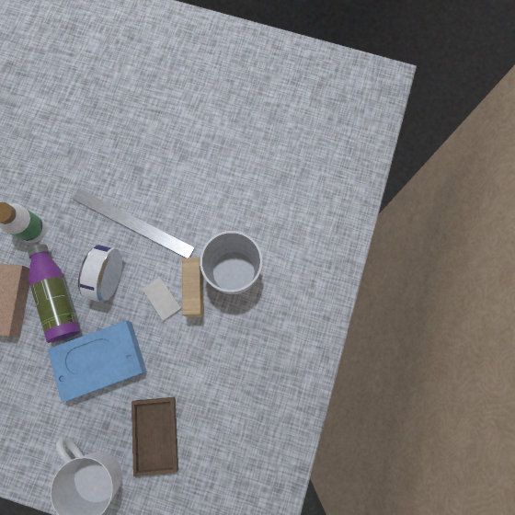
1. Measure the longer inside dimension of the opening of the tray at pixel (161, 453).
approx. 9.6cm
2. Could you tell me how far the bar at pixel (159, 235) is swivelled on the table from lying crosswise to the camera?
approx. 27 degrees
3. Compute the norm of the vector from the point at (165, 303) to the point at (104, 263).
approx. 11.7cm
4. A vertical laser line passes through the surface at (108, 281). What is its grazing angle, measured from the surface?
approx. 0 degrees
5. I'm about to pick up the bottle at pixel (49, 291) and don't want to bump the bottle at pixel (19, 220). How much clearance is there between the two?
approx. 1.9cm
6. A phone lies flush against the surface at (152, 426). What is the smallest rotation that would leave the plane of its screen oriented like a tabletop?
approx. 0 degrees
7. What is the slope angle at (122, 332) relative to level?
approx. 0 degrees
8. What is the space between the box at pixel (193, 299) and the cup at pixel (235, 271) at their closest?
approx. 0.7cm
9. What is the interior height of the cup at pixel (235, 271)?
approx. 9.0cm
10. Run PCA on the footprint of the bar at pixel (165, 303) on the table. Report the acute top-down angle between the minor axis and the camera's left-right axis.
approx. 38 degrees
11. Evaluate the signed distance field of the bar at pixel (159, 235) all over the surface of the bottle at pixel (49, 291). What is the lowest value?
approx. 8.8cm
